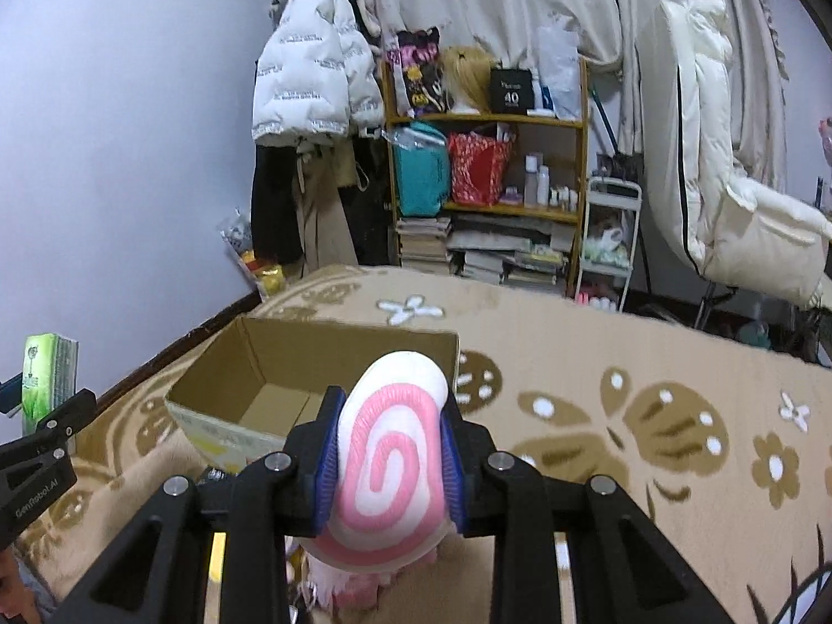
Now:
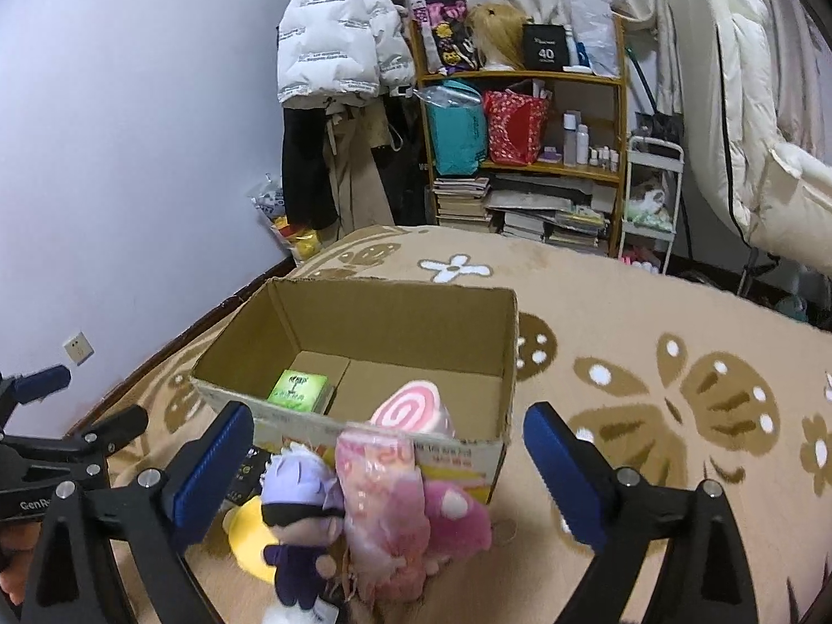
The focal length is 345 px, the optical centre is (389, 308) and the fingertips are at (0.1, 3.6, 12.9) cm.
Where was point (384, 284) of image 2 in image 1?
[341, 326]
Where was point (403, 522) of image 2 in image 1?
[353, 534]
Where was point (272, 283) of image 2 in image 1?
[241, 320]
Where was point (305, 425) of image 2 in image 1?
[266, 448]
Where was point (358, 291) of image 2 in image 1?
[318, 331]
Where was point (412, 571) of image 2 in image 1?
[365, 581]
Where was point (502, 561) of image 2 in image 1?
[452, 574]
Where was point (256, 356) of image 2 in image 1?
[225, 386]
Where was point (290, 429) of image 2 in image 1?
[252, 451]
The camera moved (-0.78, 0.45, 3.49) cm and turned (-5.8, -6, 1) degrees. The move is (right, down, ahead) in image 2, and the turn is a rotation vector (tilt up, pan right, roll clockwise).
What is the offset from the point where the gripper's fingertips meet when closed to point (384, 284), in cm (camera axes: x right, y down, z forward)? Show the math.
Match in image 1: (341, 326)
Lens distortion: small
Corrected for the turn = (341, 326) rotated by (5.8, 6, -1) degrees = (377, 292)
Parallax in y = 292 - 284 = 8 px, too small to triangulate
Depth ≈ 30.8 cm
Right of the camera = (x - centre x) × depth / focal length = (384 - 389) × 30.8 / 345 = -0.4 cm
Down from the camera = (y - centre y) × depth / focal length = (284 - 308) × 30.8 / 345 = -2.1 cm
Offset = (right, down, depth) - fingertips = (-0.4, -2.1, 30.8) - (0.1, 3.6, 12.9) = (-0.5, -5.7, 17.9) cm
Between the fingers? no
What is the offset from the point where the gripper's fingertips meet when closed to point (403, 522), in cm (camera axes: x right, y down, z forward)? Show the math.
Match in image 1: (353, 534)
Lens distortion: too large to triangulate
Depth ≈ 16.9 cm
Right of the camera ≈ 0.8 cm
Down from the camera ≈ 12.2 cm
Offset = (right, down, depth) - fingertips = (0.8, 12.2, 16.9) - (0.1, 3.6, 12.9) = (0.7, 8.6, 4.0) cm
Between the fingers? no
